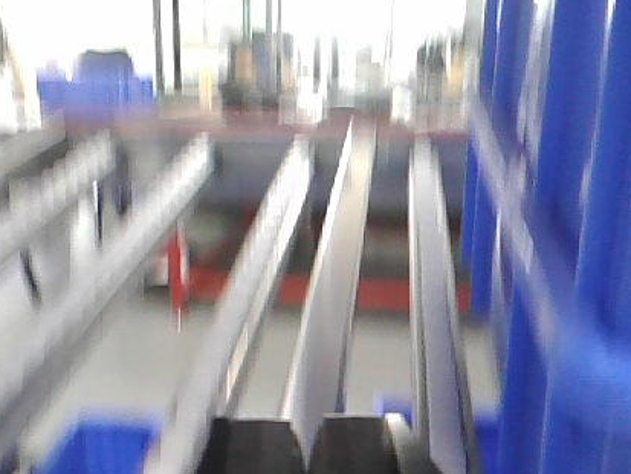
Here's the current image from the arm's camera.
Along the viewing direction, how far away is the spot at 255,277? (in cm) Around 72.7 cm
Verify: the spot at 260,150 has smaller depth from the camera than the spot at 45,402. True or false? False
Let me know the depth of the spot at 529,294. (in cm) Around 31.0 cm
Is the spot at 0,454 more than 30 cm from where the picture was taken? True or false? True
